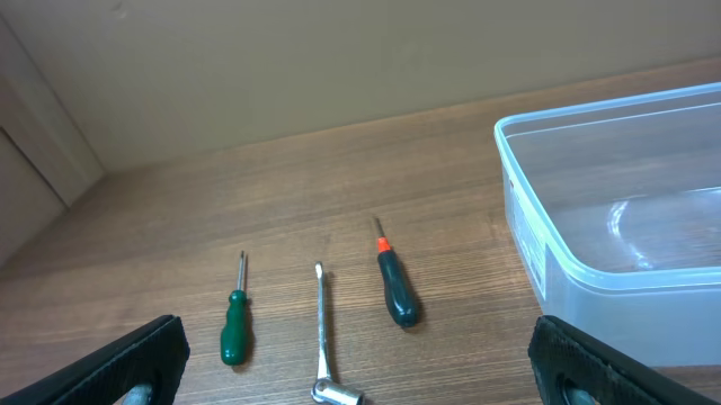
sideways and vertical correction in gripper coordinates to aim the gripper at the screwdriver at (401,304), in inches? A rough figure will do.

Go 1 inch right and 5 inches down.

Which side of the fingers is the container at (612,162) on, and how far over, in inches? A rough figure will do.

Close to 9 inches right.

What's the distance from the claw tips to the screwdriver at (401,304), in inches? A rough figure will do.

Looks like 7 inches.

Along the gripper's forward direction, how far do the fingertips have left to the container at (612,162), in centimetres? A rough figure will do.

23 centimetres from the fingertips.

